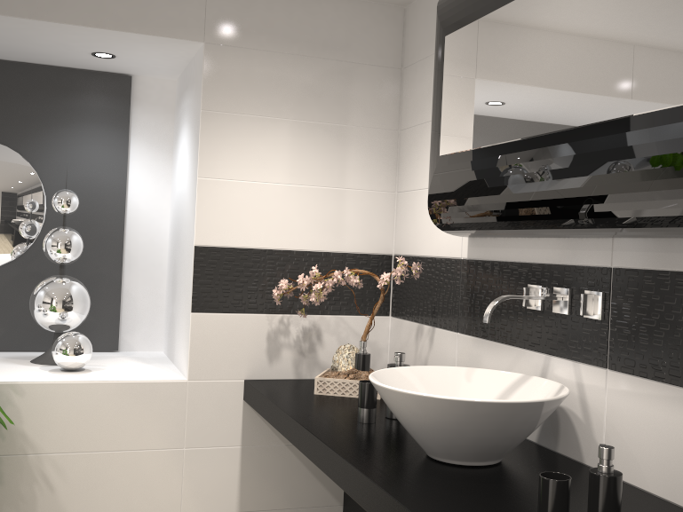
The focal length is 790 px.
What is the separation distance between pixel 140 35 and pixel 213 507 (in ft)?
6.46

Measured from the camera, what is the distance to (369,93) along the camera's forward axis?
3.49 metres

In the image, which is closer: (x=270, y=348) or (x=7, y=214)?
(x=270, y=348)

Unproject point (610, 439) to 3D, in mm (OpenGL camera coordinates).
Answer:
(722, -493, -2118)

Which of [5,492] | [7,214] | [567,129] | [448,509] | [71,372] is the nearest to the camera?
[448,509]

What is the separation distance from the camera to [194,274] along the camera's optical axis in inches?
128

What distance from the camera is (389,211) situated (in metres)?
3.54

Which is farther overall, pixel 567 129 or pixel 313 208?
pixel 313 208

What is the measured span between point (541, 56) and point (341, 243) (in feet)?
5.22

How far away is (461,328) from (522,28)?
119 cm

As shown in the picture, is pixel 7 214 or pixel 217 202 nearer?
pixel 217 202

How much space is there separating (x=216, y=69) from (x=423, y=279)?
1223 millimetres

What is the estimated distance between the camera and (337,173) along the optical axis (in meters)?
3.45

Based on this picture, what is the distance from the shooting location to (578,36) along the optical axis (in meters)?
1.89

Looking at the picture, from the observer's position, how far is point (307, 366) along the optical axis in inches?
135

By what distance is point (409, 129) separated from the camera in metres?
3.44

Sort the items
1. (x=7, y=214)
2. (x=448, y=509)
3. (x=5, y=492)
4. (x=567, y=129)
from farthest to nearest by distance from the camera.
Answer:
(x=7, y=214)
(x=5, y=492)
(x=567, y=129)
(x=448, y=509)

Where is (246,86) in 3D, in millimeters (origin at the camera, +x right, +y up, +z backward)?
(-400, 715, -3308)

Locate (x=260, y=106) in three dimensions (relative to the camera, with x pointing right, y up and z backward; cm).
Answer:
(-34, 64, -333)

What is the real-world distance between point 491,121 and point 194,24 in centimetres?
153

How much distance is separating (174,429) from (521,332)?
152 cm

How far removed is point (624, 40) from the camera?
5.68ft

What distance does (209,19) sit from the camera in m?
3.25
